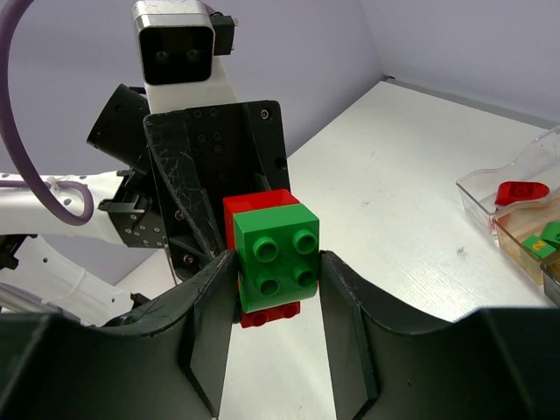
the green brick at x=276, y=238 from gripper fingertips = 18 mm
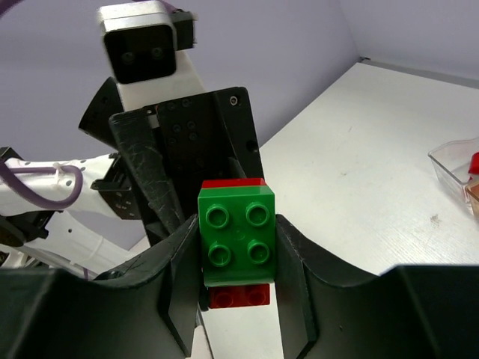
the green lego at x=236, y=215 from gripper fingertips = 27 mm
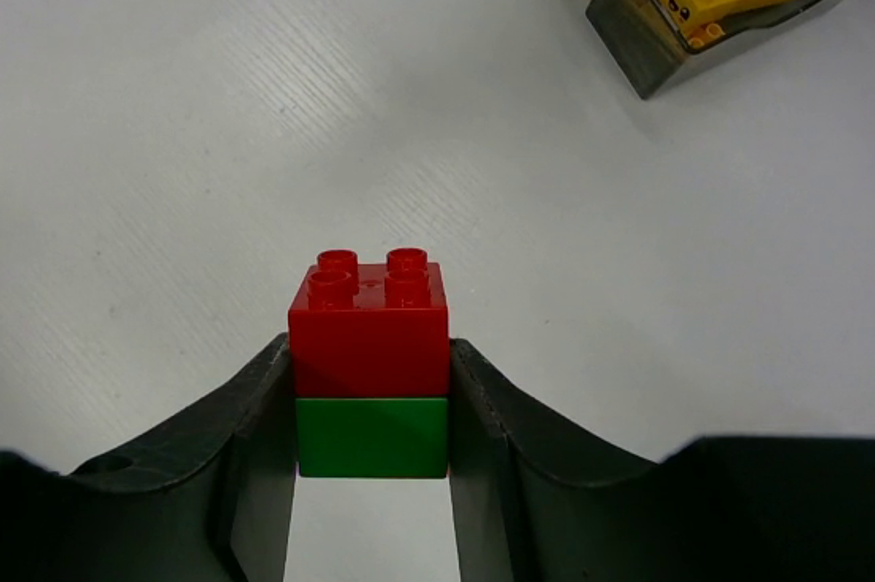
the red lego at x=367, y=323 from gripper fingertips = 29 mm
